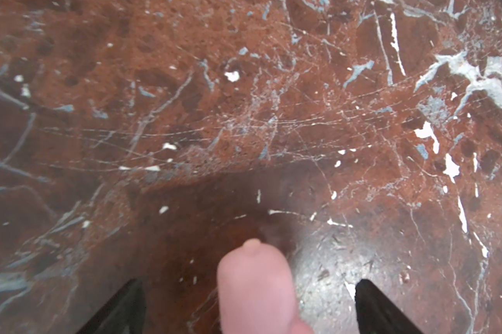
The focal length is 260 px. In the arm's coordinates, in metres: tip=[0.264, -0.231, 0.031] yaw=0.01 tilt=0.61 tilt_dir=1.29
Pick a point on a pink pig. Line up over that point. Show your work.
Pink pig: pixel (258, 310)
Where the gripper would land: (250, 297)
Error right in the image ≈ 0.003 m
Error up in the image ≈ -0.004 m
Image right, in the arm's axes = (cos(yaw), sin(yaw)) = (cos(0.01), sin(0.01)) = (1.000, 0.010)
Image up, in the arm's axes = (-sin(yaw), cos(yaw)) = (-0.010, 1.000)
Move = error right · image right + error up · image up = 0.003 · (1.000, 0.010) + (-0.004) · (-0.010, 1.000) = (0.003, -0.004) m
Target = tip + move = (0.264, -0.231) + (0.003, -0.004) = (0.267, -0.235) m
Length of the move = √(0.003² + (-0.004)²) = 0.005 m
Lined up before moving (within 0.02 m)? 0.005 < 0.02, so yes
